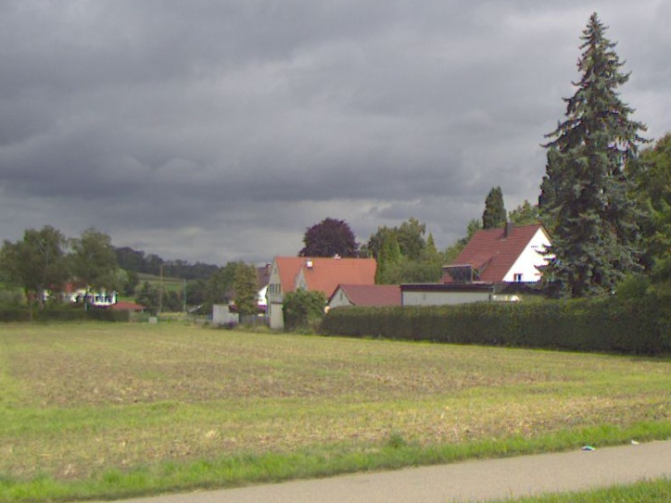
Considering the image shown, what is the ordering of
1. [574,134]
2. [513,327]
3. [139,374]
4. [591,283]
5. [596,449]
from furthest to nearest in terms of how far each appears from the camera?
[574,134] > [591,283] > [513,327] > [596,449] > [139,374]

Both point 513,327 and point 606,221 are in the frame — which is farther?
point 606,221

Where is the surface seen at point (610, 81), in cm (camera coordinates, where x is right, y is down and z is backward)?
(2010, -1190, -6551)

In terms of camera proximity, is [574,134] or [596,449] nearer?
[596,449]

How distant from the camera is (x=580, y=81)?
6639 centimetres

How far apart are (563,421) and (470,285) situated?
2257 inches

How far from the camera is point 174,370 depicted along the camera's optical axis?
203 centimetres

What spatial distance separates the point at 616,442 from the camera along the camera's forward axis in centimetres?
1209

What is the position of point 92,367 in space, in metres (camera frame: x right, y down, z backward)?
(-0.50, 0.23, -1.93)

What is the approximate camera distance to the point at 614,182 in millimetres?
63461

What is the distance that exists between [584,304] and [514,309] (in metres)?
7.41

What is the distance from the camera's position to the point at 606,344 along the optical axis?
48.6 metres

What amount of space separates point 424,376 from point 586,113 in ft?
134

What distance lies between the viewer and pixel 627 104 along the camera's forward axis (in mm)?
64670

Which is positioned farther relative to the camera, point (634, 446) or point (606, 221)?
point (606, 221)

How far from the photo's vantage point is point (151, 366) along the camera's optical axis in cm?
196

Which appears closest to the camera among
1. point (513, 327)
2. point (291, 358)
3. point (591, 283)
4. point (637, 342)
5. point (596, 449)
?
point (596, 449)

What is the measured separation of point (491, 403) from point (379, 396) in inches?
162

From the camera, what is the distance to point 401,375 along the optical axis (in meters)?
28.2

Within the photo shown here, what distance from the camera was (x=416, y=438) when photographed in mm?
12669

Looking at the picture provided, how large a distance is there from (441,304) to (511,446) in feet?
185

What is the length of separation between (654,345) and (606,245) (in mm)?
19463

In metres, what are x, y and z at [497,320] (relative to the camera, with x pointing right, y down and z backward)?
(10.77, 4.43, -59.48)
